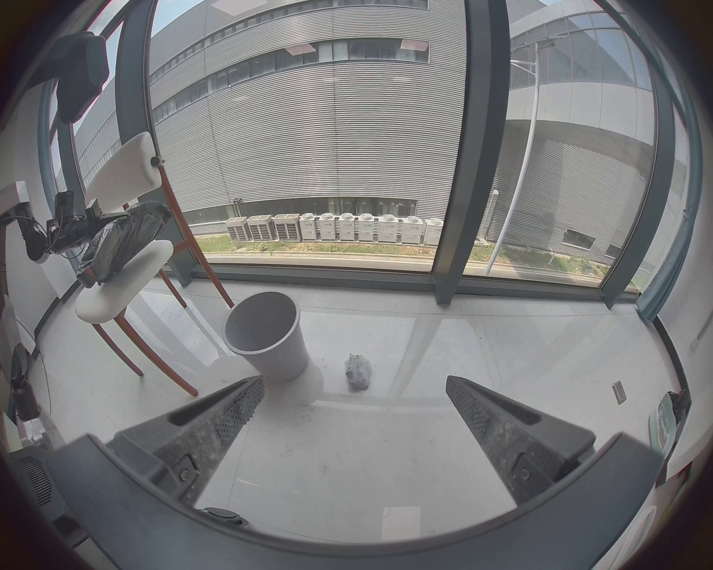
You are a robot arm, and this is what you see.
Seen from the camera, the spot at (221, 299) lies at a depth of 71.2 centimetres.
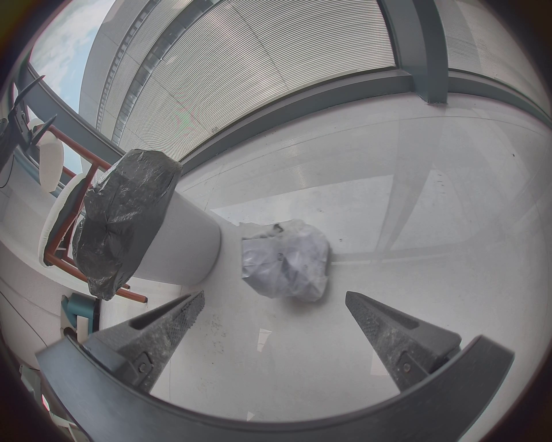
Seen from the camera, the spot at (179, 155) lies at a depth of 71.4 centimetres.
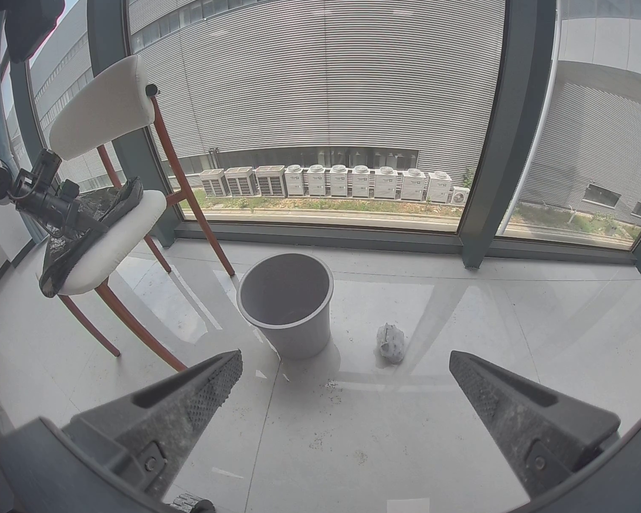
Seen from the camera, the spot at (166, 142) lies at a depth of 40.7 centimetres.
